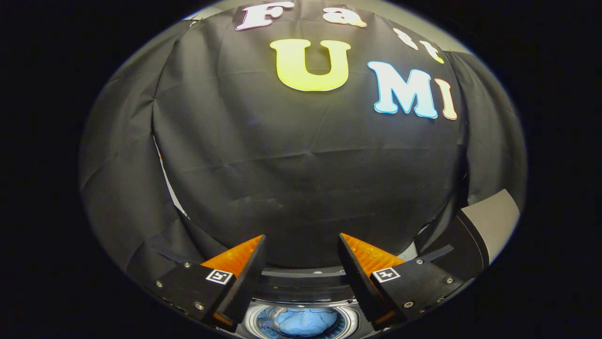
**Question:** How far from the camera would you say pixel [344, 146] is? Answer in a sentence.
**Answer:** The depth is 578 millimeters.

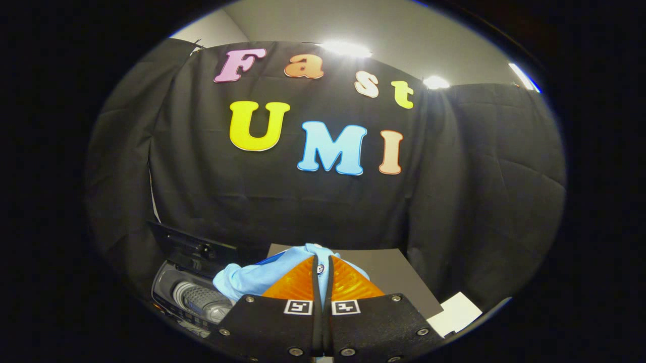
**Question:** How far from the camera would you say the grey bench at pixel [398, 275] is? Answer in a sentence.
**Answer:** The depth is 325 millimeters.

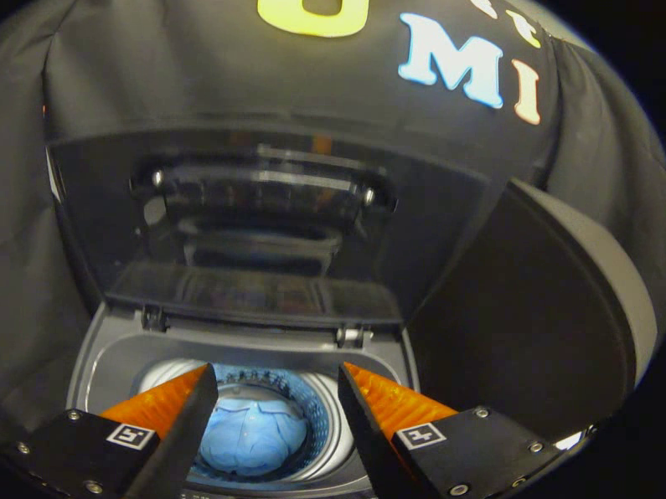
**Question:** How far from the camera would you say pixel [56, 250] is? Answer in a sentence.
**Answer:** The depth is 388 millimeters.

